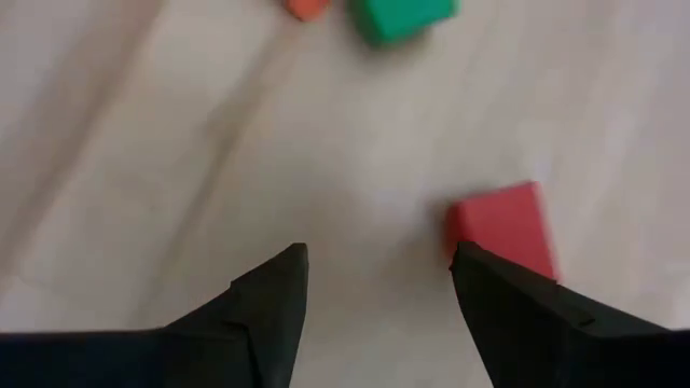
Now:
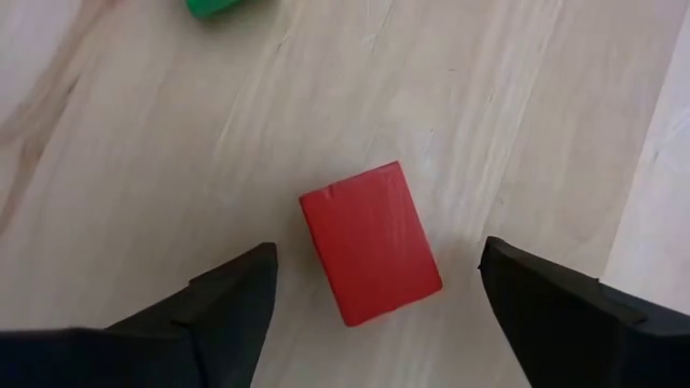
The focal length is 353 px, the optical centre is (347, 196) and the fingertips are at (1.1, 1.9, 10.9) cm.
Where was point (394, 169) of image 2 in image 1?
[526, 187]
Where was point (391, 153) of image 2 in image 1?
[518, 169]
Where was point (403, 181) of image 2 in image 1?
[535, 198]
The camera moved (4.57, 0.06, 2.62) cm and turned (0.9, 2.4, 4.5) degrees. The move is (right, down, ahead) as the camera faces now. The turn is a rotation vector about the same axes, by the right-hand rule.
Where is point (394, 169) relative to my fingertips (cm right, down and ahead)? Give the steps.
Same point in image 1: (526, 187)
Lens distortion: small
Without the rotation = (526, 187) rotated by (-0.9, -2.4, -4.5) degrees = (507, 180)
Disparity in x = 507 - 394 = 113 px
Pixels from centre = 507 - 347 = 160 px
Depth = (focal length * move right - pixels from centre * move ahead) / disparity = (353 * 4.57 - 160 * 2.62) / 113 = (1613.21 - 419.2) / 113 = 1194.01 / 113 = 10.6 cm
Right of the camera = (x - centre x) * depth / focal length = (394 - 347) * 10.6 / 353 = 1.4 cm
Down from the camera = (y - centre y) * depth / focal length = (169 - 196) * 10.6 / 353 = -0.8 cm
Offset = (right, down, depth) - fingertips = (1.4, -0.8, 10.6) - (1.1, 1.9, 10.9) = (0.3, -2.7, -0.3) cm
Between the fingers? no
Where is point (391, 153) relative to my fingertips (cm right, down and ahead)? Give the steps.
Same point in image 1: (518, 169)
Lens distortion: small
Without the rotation = (518, 169) rotated by (-0.9, -2.4, -4.5) degrees = (498, 163)
Disparity in x = 498 - 391 = 107 px
Pixels from centre = 498 - 347 = 151 px
Depth = (focal length * move right - pixels from centre * move ahead) / disparity = (353 * 4.57 - 151 * 2.62) / 107 = (1613.21 - 395.62) / 107 = 1217.59 / 107 = 11.4 cm
Right of the camera = (x - centre x) * depth / focal length = (391 - 347) * 11.4 / 353 = 1.4 cm
Down from the camera = (y - centre y) * depth / focal length = (153 - 196) * 11.4 / 353 = -1.4 cm
Offset = (right, down, depth) - fingertips = (1.4, -1.4, 11.4) - (1.1, 1.9, 10.9) = (0.3, -3.3, 0.5) cm
Between the fingers? no
